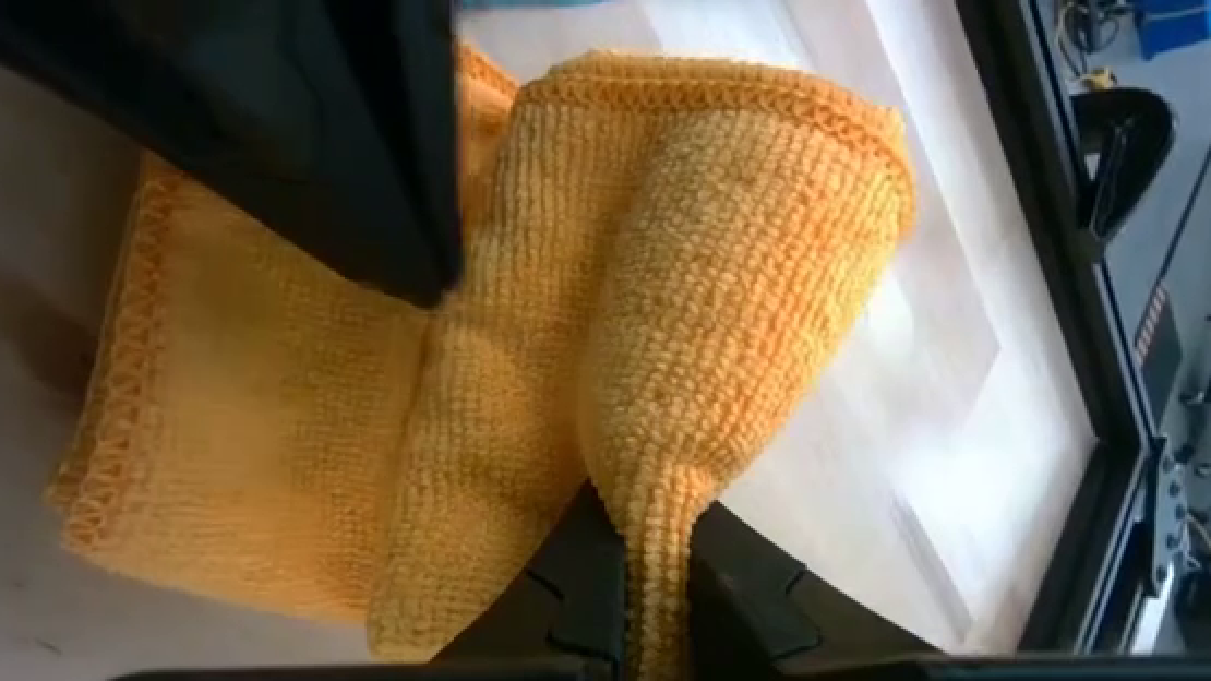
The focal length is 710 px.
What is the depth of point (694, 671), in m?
0.081
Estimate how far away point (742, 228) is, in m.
0.096
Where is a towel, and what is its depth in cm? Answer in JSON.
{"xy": [339, 448], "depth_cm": 11.3}
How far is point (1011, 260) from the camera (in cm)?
29.7
